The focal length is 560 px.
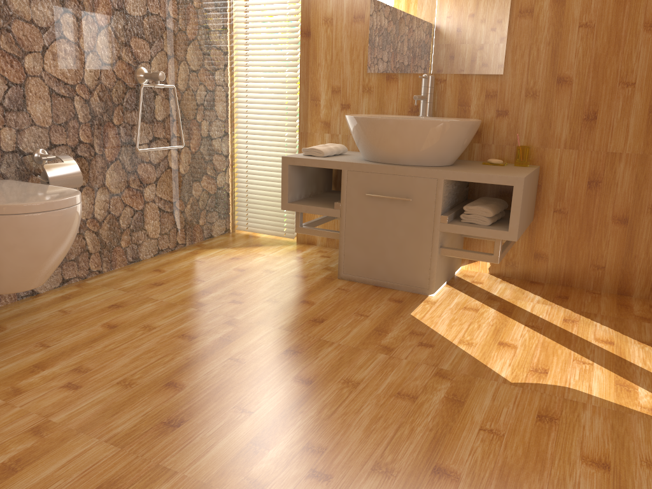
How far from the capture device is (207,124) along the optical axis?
10.5 ft

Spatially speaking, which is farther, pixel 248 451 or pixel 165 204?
pixel 165 204

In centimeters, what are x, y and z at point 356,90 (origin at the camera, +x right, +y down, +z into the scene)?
(17, -83, 303)

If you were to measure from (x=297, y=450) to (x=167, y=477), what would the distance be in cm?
32

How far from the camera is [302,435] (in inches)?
58.3

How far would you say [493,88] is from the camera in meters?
2.71

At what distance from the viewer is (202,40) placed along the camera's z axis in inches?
121

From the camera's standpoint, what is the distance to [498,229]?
237 centimetres

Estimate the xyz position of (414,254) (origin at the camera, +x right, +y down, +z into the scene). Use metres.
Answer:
(0.40, 0.04, 2.55)

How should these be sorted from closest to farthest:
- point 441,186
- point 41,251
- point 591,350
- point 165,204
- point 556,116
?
1. point 41,251
2. point 591,350
3. point 441,186
4. point 556,116
5. point 165,204

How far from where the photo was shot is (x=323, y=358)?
191 cm

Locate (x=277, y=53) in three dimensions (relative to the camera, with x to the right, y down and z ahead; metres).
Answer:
(-0.28, -1.08, 3.20)

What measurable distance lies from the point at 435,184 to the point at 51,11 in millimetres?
1714

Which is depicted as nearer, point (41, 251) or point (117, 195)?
point (41, 251)

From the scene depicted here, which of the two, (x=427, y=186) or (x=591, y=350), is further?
(x=427, y=186)

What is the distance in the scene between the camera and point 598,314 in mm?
2394

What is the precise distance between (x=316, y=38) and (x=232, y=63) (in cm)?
56

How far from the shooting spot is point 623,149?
2.52 meters

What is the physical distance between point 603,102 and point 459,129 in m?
0.68

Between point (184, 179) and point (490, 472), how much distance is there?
7.51ft

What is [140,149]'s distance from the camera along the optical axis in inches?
104

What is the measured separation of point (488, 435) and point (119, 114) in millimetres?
2112

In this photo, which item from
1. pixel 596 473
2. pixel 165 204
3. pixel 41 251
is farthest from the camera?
pixel 165 204
